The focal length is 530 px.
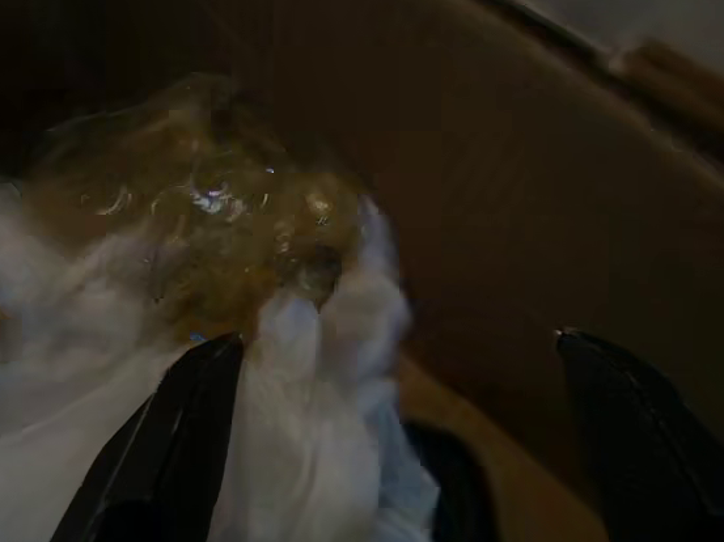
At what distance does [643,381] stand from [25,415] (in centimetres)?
11.3

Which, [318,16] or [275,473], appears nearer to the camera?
[275,473]

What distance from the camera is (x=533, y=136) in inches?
7.17

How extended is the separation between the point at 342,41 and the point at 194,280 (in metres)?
0.127

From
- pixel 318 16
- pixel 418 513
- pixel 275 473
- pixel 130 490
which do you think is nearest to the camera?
pixel 130 490

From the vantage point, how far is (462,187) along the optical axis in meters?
0.211

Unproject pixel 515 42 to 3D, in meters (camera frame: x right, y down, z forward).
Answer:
(0.049, -0.073, 0.171)

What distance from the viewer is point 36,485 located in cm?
9.0

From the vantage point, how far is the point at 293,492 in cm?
10.0

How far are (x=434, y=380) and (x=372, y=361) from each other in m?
0.174

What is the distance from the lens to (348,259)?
13.2 centimetres

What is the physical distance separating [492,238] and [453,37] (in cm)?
7.7

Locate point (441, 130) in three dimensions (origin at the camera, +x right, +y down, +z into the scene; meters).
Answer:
(0.030, -0.054, 0.203)

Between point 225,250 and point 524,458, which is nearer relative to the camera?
point 225,250

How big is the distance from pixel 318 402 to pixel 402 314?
1.33 inches

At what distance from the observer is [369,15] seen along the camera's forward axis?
197mm

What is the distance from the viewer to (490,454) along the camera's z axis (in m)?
0.265

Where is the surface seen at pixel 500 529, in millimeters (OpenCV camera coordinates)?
(64, 118, 244)

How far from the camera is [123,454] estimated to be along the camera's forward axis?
0.072 m

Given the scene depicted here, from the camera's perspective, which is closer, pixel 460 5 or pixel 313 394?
pixel 313 394

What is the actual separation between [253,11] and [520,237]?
15.0 centimetres

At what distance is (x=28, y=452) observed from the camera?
0.095m

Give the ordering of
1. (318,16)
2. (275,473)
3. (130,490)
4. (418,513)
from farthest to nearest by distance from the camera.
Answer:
1. (318,16)
2. (418,513)
3. (275,473)
4. (130,490)
